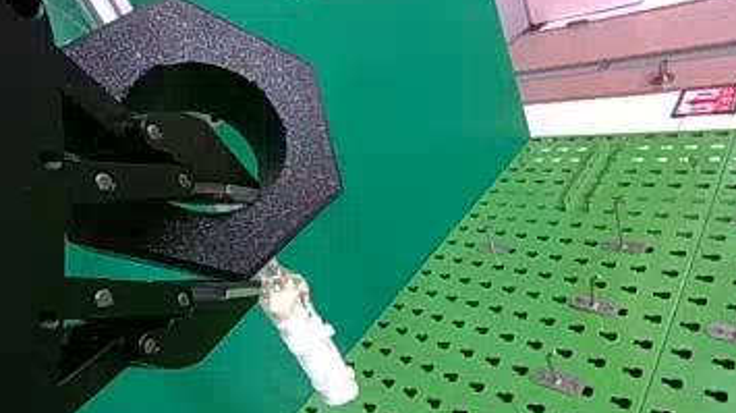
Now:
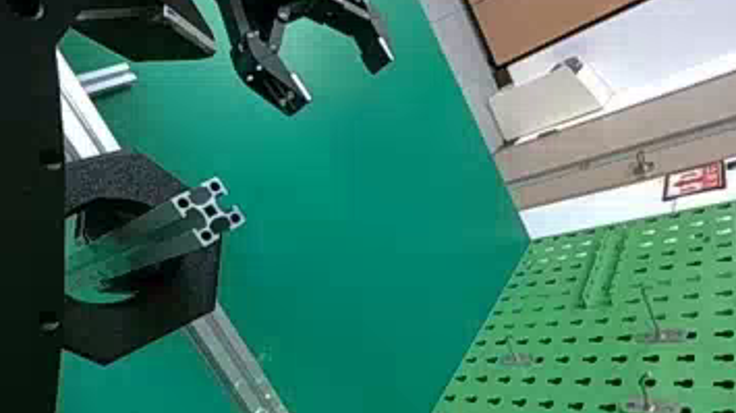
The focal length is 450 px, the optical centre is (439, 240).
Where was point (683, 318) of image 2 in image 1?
[647, 234]
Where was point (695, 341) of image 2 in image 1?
[651, 255]
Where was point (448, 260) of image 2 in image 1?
[444, 146]
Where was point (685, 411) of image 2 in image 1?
[622, 312]
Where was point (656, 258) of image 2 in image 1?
[642, 174]
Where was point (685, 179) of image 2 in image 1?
[699, 98]
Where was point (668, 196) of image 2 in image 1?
[677, 113]
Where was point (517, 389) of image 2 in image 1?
[486, 273]
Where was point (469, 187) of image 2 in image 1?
[477, 75]
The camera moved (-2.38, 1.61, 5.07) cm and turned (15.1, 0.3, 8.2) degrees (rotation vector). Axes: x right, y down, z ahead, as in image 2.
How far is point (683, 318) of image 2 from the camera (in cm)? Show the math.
Same point in image 1: (647, 234)
Lens distortion: small
With the camera's turn undone = (647, 234) rotated by (-15.1, -0.3, -8.2) degrees = (654, 324)
Disparity in x = 654 - 683 = -29 px
Pixels from centre = 654 - 439 = 215 px
Depth = (focal length * move right - pixels from centre * move ahead) / disparity = (450 * (-2.38) - 215 * 5.07) / (-29) = (-1071 - 1090.05) / (-29) = -2161.05 / (-29) = 74.5 cm
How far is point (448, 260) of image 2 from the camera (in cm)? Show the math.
Same point in image 1: (444, 146)
Lens distortion: small
With the camera's turn undone = (444, 146) rotated by (-15.1, -0.3, -8.2) degrees = (437, 266)
Disparity in x = 437 - 448 = -11 px
Pixels from centre = 437 - 439 = -2 px
Depth = (focal length * move right - pixels from centre * move ahead) / disparity = (450 * (-2.38) - (-2) * 5.07) / (-11) = (-1071 - (-10.14)) / (-11) = -1060.86 / (-11) = 96.4 cm
